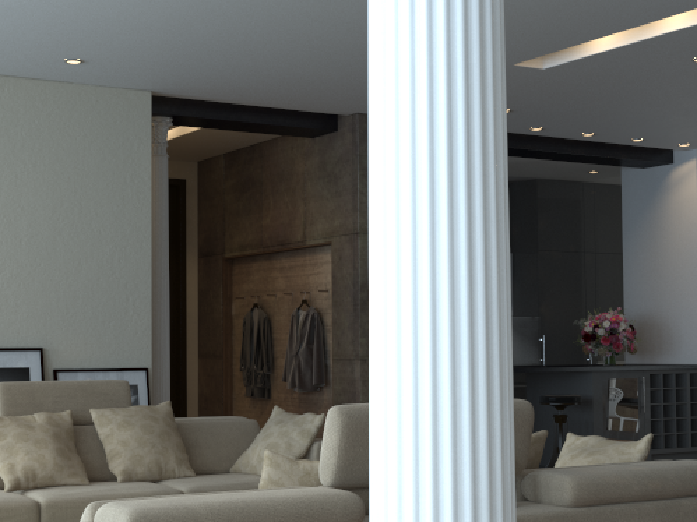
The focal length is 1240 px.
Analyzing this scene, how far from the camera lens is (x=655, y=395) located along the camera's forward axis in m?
11.7

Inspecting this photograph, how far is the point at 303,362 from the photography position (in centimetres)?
1047

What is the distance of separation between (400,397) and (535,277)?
12.6 m

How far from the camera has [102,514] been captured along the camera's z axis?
3382mm

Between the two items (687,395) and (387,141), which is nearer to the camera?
(387,141)

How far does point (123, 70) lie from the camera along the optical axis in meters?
8.31

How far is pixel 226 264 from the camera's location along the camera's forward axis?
11.9 metres

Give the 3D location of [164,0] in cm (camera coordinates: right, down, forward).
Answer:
(-99, -140, 666)

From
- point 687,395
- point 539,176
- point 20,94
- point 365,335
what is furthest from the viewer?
point 539,176

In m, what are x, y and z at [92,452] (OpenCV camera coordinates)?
(-1.43, 1.07, 6.84)

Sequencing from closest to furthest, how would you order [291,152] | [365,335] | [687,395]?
[365,335], [291,152], [687,395]

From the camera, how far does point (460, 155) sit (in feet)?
4.77

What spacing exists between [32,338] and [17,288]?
36 centimetres

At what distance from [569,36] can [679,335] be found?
5.30 meters

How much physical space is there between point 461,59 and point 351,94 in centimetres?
781

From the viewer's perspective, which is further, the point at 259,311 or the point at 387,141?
the point at 259,311

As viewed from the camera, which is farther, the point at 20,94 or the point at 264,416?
the point at 264,416

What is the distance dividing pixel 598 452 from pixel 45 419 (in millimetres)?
3157

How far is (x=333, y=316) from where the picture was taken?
33.3ft

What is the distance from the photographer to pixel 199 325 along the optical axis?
12.3m

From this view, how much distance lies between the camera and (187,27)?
23.7 feet

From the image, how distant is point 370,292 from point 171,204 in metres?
10.9

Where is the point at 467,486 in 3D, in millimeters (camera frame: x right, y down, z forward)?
(136, 259, 1424)
